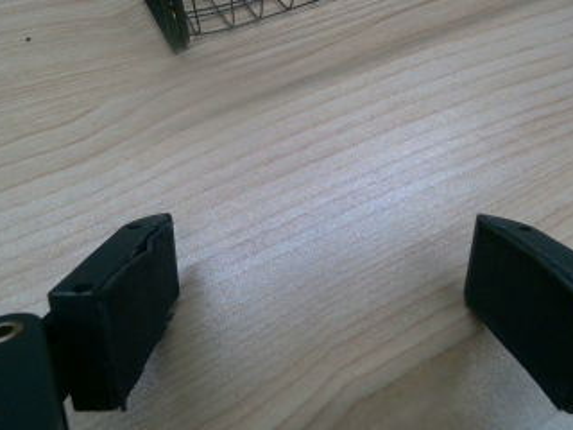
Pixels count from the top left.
please estimate depth for the spot at pixel x=111, y=335
Answer:
2.5 inches
Give me the depth of the spot at pixel x=416, y=124.
Answer:
5.2 inches
What depth would a depth sensor at the camera report for the spot at pixel x=373, y=124?
Answer:
5.2 inches
distance the spot at pixel x=373, y=124 and the spot at pixel x=167, y=183
Answer:
2.8 inches
Which is nearer in depth, the spot at pixel x=167, y=183 or the spot at pixel x=187, y=364?
Answer:
the spot at pixel x=187, y=364
